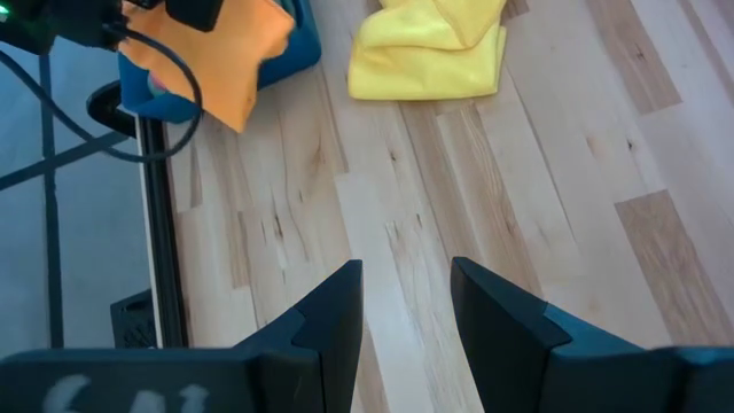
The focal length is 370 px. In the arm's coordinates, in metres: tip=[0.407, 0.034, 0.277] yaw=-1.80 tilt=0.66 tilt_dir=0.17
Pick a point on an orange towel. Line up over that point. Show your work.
Orange towel: pixel (223, 53)
Where the gripper would land: (463, 297)
Gap right in the picture ≈ -0.212 m
Gap up in the picture ≈ 0.234 m
Picture right, in the arm's axes = (cos(yaw), sin(yaw)) = (cos(-1.80), sin(-1.80)) = (-0.227, -0.974)
Picture up, in the arm's axes = (-sin(yaw), cos(yaw)) = (0.974, -0.227)
Move = gap right · picture right + gap up · picture up = -0.212 · (-0.227, -0.974) + 0.234 · (0.974, -0.227) = (0.276, 0.153) m
New position = tip + move = (0.407, 0.034) + (0.276, 0.153) = (0.683, 0.187) m
Distance to move = √(0.276² + 0.153²) = 0.316 m
Lined up to begin with (within 0.02 m)? 0.316 ≥ 0.02, so no
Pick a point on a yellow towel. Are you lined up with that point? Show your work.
Yellow towel: pixel (429, 41)
Where the gripper would land: (463, 297)
Gap right in the picture ≈ -0.016 m
Gap up in the picture ≈ 0.260 m
Picture right, in the arm's axes = (cos(yaw), sin(yaw)) = (cos(-1.80), sin(-1.80)) = (-0.227, -0.974)
Picture up, in the arm's axes = (-sin(yaw), cos(yaw)) = (0.974, -0.227)
Move = gap right · picture right + gap up · picture up = -0.016 · (-0.227, -0.974) + 0.260 · (0.974, -0.227) = (0.257, -0.043) m
New position = tip + move = (0.407, 0.034) + (0.257, -0.043) = (0.664, -0.009) m
Distance to move = √(0.257² + (-0.043)²) = 0.261 m
Lined up (within 0.02 m)? 0.261 ≥ 0.02, so no
